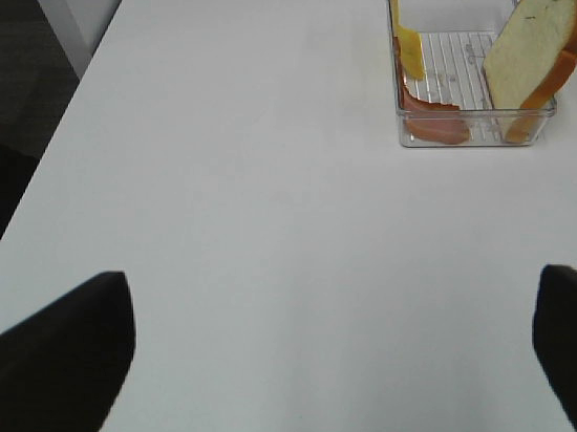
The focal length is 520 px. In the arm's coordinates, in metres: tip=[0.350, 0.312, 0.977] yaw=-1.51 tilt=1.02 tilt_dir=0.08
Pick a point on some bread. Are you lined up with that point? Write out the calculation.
Bread: at (540, 45)
Going straight down, the gripper lands: below the picture
Error right in the picture: about 0.169 m
Error up in the picture: about 0.294 m
Picture right, in the arm's axes = (cos(yaw), sin(yaw)) = (cos(-1.51), sin(-1.51)) = (0.061, -0.998)
Picture up, in the arm's axes = (-sin(yaw), cos(yaw)) = (0.998, 0.061)
Move = error right * picture right + error up * picture up = 0.169 * (0.061, -0.998) + 0.294 * (0.998, 0.061) = (0.304, -0.151) m
Target = tip + move = (0.350, 0.312) + (0.304, -0.151) = (0.654, 0.161) m
Length of the move = sqrt(0.304^2 + (-0.151)^2) = 0.339 m
Lined up (within 0.02 m)? 0.339 >= 0.02, so no
